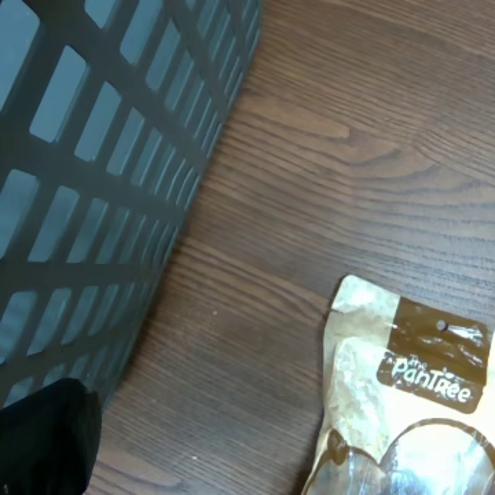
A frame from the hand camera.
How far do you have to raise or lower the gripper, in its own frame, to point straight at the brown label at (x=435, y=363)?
It's 130 mm down in the gripper's frame.
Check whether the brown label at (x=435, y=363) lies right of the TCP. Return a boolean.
True
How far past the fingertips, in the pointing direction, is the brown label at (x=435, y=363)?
That'd be 166 mm.
